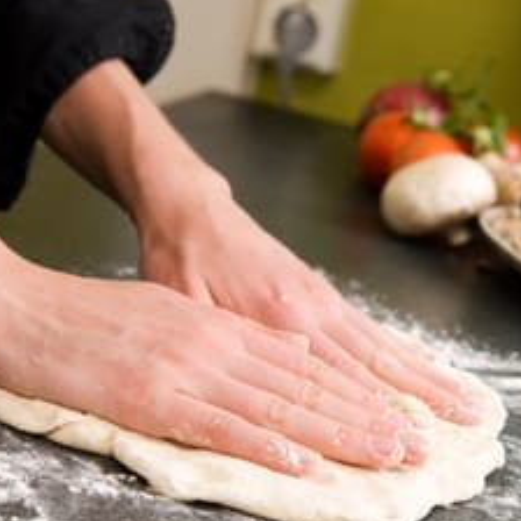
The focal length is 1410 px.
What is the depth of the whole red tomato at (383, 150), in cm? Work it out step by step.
Edges: (403, 110), (363, 173)
Physical size ≈ 7.8 cm
Size in pixels = √((403 - 363)² + (173 - 110)²) = 75 px
Depth = focal length · physical size / size in pixels = 1410 · 7.8 / 75 = 146.6 cm
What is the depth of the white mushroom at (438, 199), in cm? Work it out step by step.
Edges: (381, 215), (492, 174)
Physical size ≈ 10.7 cm
Size in pixels = √((492 - 381)² + (215 - 174)²) = 118 px
Depth = focal length · physical size / size in pixels = 1410 · 10.7 / 118 = 127.9 cm
